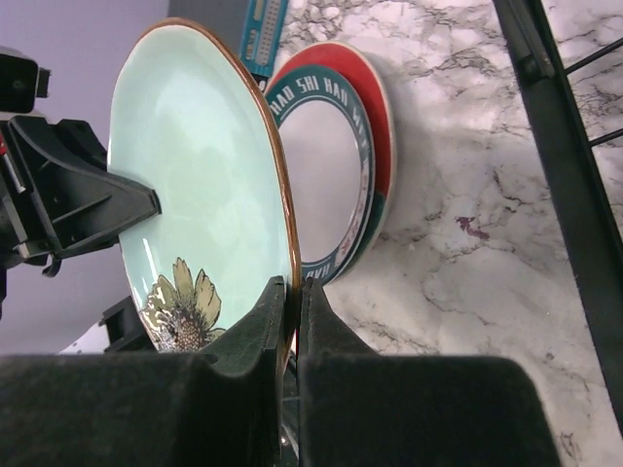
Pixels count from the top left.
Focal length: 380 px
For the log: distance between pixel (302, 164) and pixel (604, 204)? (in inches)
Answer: roughly 9.8 inches
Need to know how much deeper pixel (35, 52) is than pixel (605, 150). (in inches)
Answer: roughly 13.6 inches
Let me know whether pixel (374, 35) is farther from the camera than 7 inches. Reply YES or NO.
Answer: YES
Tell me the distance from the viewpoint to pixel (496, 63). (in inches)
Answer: roughly 9.1 inches
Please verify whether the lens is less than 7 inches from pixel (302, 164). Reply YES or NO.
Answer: NO
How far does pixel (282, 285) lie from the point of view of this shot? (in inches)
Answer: roughly 5.2 inches
